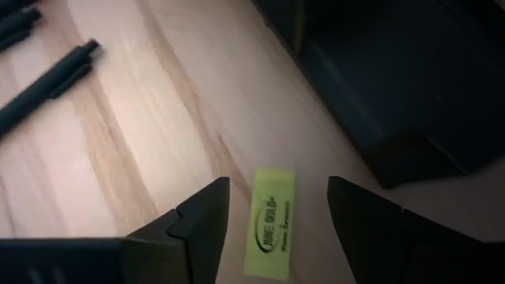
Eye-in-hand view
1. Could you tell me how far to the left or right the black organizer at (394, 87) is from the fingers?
Best guess: 2.4 inches right.
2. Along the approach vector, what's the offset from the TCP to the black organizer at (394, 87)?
1.5 inches along the approach axis.
